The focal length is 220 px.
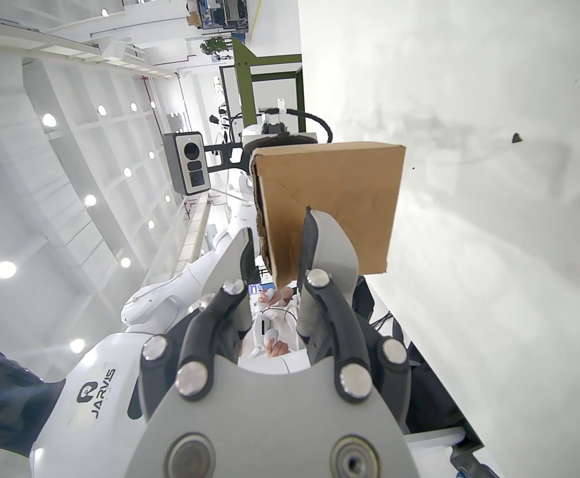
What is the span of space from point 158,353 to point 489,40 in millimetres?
286

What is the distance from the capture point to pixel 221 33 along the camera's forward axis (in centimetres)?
383.7

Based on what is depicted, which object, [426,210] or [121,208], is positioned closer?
[426,210]

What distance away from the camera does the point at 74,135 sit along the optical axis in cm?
348.4

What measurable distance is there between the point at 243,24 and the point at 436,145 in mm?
5113

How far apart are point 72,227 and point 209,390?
4.993 meters

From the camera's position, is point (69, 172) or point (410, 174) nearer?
point (410, 174)

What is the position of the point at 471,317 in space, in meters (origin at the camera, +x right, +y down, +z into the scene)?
(0.197, 0.095, 0.220)

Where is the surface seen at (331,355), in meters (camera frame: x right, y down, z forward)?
(0.014, 0.039, 0.066)

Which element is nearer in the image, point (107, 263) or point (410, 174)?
point (410, 174)

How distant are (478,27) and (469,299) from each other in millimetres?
250

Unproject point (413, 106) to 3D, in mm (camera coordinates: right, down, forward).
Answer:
(146, -144, 243)

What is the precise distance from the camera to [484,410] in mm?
214

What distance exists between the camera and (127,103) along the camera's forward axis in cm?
485.4

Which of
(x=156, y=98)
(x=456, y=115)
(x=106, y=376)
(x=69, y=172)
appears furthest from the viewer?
(x=156, y=98)

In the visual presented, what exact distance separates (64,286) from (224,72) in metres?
4.278

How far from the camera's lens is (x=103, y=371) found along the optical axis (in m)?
0.327

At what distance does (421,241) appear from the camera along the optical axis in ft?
0.909

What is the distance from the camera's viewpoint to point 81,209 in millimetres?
3680

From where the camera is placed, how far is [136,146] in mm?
5109

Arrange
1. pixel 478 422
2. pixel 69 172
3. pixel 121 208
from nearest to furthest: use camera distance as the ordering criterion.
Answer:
1. pixel 478 422
2. pixel 69 172
3. pixel 121 208

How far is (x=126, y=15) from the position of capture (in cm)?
343.0

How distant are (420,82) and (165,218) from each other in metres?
6.624
